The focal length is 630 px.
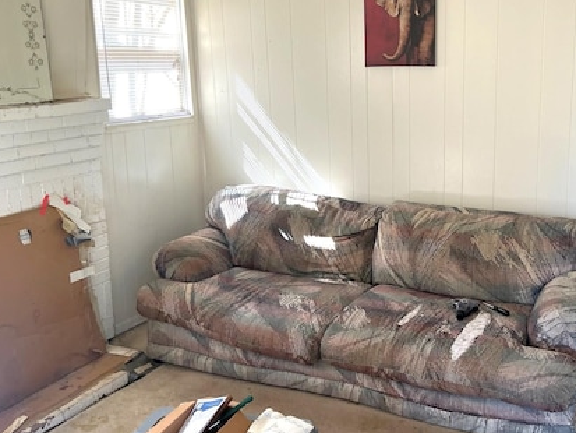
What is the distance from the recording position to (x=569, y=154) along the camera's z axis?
3119 millimetres

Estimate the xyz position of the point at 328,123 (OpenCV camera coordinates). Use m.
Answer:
(0.24, -0.55, 3.76)

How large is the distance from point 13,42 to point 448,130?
7.18 ft

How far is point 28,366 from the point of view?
3.03m

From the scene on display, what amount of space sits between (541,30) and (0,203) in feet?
8.81

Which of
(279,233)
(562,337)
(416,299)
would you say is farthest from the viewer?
(279,233)

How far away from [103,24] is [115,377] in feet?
6.12

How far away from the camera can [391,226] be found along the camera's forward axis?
3.30 meters

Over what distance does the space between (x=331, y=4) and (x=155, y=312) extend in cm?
195

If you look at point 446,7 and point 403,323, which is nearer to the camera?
point 403,323

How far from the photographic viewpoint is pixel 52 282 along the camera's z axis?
124 inches

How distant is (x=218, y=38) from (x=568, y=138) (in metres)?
2.21

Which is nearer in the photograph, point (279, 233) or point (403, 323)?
point (403, 323)

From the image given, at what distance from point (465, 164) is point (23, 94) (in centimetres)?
224

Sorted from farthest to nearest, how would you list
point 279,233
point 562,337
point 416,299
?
point 279,233 > point 416,299 > point 562,337

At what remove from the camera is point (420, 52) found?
3.37m

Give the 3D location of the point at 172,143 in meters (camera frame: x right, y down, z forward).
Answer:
(-0.71, -0.46, 4.02)

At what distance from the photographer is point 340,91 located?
368 centimetres

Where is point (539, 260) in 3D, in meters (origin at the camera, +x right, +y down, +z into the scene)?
(1.19, 0.21, 2.93)

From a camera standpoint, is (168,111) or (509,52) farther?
(168,111)

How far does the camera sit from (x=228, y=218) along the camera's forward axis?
12.3 ft

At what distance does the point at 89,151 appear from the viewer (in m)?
3.32

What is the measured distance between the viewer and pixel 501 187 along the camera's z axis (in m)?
3.33
